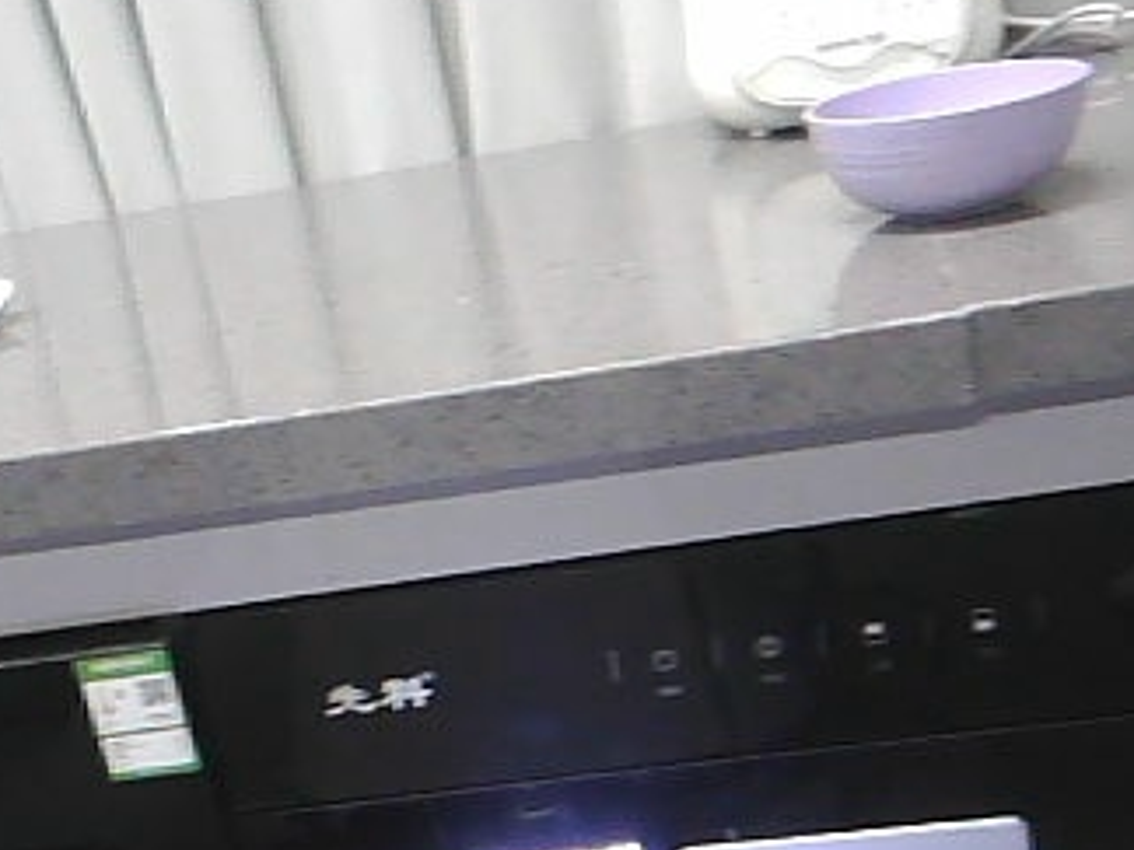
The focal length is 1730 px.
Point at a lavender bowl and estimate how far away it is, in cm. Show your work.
Location: (943, 145)
Edge pixels: (826, 168), (1080, 117)
Size in the image = sqrt((1080 - 826)^2 + (168 - 117)^2) = 259 px
True size: about 11.7 cm
Distance from the camera = focal length * true size / size in the image = 1730 * 11.7 / 259 = 78.2 cm
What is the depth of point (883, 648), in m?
0.774
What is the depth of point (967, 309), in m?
0.698
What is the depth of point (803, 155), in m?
1.075
